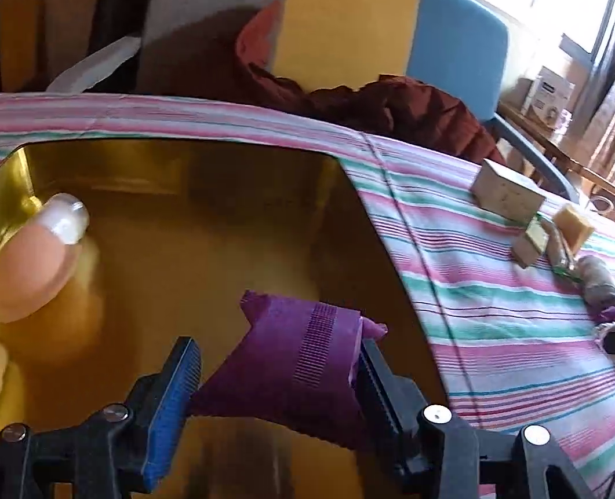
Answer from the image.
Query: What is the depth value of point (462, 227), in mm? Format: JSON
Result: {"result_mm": 366}
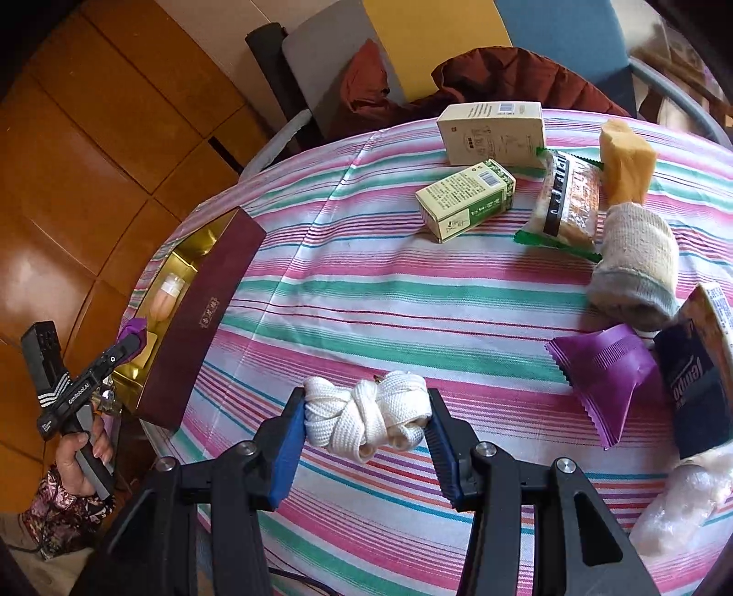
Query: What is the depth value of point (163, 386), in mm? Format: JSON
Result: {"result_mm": 226}
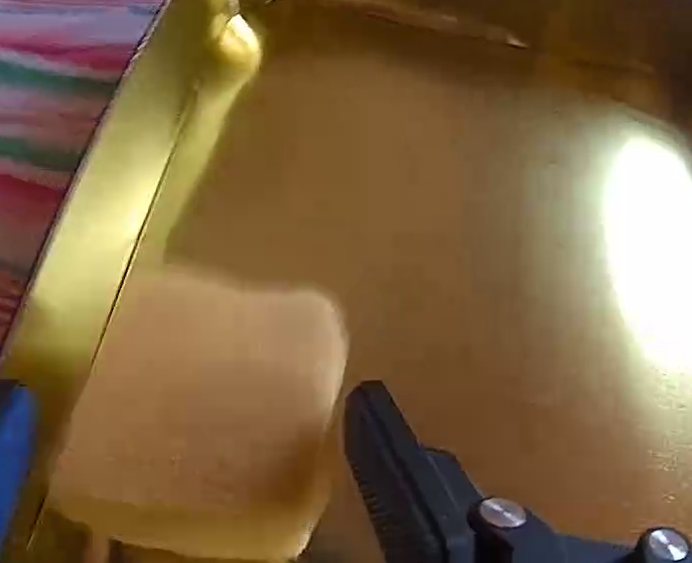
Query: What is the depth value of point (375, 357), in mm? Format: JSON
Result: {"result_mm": 189}
